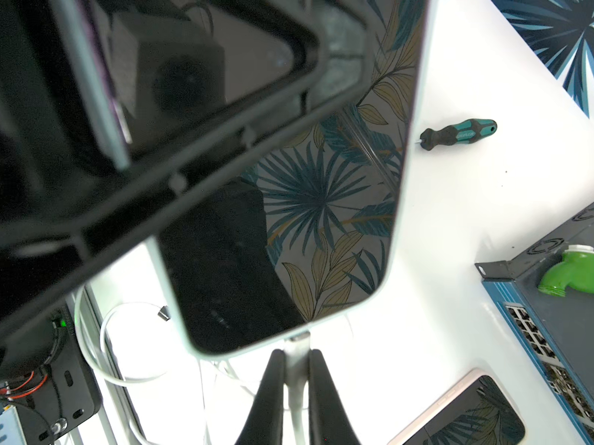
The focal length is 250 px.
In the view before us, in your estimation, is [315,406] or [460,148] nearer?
[315,406]

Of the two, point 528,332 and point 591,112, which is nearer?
point 528,332

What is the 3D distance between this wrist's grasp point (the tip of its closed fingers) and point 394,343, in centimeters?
25.0

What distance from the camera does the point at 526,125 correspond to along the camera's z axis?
1.210 feet

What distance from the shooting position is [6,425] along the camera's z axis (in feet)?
0.866

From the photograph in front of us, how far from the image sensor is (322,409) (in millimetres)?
67

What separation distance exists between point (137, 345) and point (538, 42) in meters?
0.704

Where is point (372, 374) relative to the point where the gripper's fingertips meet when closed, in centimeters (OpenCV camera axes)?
(8.8, 11.5, 19.7)

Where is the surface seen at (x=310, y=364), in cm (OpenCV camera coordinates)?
(0.4, 4.4, 8.5)

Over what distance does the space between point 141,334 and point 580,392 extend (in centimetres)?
48.1

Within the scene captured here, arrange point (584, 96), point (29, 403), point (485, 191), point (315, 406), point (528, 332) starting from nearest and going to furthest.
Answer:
1. point (315, 406)
2. point (29, 403)
3. point (528, 332)
4. point (485, 191)
5. point (584, 96)

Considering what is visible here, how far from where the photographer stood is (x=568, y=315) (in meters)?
0.271

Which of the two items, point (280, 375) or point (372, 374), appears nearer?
point (280, 375)

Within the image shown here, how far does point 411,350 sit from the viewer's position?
300mm

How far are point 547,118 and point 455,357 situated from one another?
1.162ft

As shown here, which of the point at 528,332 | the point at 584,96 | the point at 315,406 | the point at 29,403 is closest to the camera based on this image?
the point at 315,406

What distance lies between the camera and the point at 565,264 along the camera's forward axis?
0.877 feet

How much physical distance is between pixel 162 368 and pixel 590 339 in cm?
46.4

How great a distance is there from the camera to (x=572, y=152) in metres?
0.364

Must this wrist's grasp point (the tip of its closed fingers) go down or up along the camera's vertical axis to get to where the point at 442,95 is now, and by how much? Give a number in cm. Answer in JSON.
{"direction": "up", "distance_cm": 22.5}

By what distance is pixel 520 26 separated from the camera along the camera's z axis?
16.07 inches

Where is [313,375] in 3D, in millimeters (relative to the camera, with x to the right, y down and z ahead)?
(5, 45, 79)

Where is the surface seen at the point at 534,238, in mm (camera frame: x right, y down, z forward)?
(316, 20, 335)

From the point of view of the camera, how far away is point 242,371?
287mm

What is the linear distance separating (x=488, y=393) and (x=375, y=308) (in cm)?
14.7

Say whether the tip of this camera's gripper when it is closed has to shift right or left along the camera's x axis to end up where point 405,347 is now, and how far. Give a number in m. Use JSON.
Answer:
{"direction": "right", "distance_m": 0.129}

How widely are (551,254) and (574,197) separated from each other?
0.135 metres
